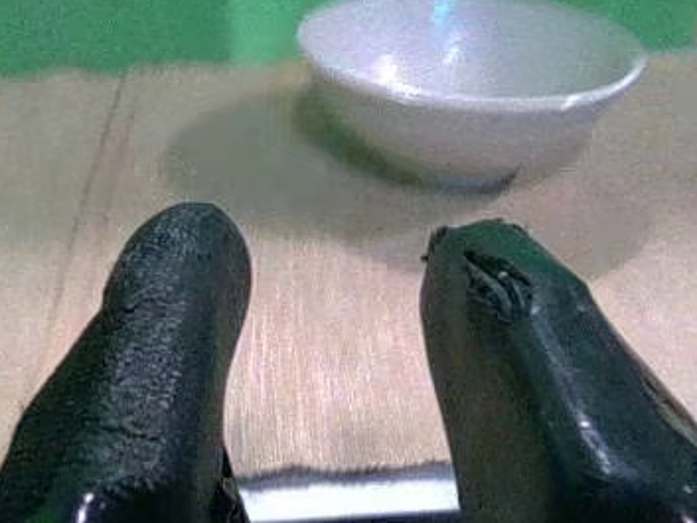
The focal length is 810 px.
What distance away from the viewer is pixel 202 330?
7.3cm

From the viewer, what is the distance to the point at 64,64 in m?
0.493

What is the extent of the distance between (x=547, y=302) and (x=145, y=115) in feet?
1.340

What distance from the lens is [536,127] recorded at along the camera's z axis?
34.1 centimetres

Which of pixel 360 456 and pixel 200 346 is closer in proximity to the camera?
pixel 200 346

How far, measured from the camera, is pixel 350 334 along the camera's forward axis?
313 millimetres

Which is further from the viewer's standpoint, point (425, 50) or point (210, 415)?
point (425, 50)

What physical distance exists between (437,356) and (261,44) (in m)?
0.436

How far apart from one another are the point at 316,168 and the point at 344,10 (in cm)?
9.3

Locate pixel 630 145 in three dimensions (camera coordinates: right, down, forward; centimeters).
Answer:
(15.2, -6.4, 44.7)

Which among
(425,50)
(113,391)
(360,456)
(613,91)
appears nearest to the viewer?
(113,391)

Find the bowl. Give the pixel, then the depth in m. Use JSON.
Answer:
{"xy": [468, 77], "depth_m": 0.444}

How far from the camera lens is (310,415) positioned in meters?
0.281

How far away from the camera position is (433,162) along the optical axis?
1.194 ft

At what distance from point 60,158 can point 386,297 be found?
0.641ft

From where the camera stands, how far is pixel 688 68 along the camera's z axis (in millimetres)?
532

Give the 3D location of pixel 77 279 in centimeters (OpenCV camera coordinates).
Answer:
(-11.3, 0.8, 33.1)

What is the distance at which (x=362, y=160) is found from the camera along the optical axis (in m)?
0.417
